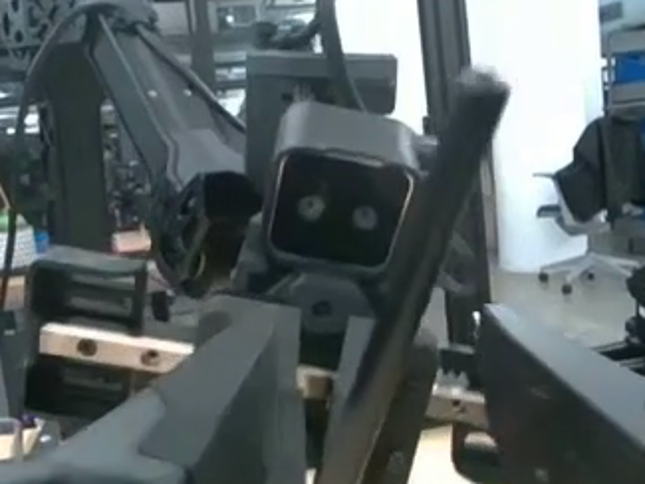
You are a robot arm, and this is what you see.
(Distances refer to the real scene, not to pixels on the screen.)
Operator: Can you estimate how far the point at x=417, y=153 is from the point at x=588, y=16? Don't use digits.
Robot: four hundred thirty-four centimetres
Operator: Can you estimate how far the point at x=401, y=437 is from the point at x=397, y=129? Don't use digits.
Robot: ten centimetres
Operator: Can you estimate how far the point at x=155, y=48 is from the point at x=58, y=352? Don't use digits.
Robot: twenty-six centimetres
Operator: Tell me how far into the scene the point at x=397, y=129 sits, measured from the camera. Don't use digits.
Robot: twenty-three centimetres
